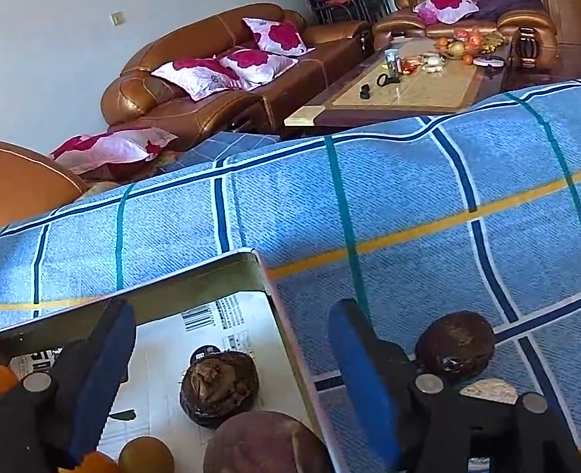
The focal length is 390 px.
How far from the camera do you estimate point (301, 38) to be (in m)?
2.864

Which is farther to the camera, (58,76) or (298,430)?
(58,76)

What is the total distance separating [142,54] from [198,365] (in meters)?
2.512

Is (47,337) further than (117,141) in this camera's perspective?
No

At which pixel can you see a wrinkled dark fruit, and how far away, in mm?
(220, 389), 167 mm

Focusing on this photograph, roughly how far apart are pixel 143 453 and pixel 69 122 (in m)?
2.379

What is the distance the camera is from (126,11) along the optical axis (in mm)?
2142

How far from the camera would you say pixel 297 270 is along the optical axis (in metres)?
0.234

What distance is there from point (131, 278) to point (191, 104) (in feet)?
6.084

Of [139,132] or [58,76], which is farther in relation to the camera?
[58,76]

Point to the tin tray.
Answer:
(292, 376)

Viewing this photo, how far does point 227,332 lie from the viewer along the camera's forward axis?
0.719ft

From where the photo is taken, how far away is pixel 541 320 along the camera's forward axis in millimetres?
170

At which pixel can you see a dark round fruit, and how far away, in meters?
[456, 348], 0.155 meters

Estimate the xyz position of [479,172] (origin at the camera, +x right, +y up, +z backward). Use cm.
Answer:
(11.9, 3.7, -21.9)

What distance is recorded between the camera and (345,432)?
15.9 centimetres

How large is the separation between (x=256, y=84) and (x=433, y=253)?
216.4cm

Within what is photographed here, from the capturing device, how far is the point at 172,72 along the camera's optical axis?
2001mm

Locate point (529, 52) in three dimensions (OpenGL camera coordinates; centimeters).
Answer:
(181.7, 125.9, -222.1)

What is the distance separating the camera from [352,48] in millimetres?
2700
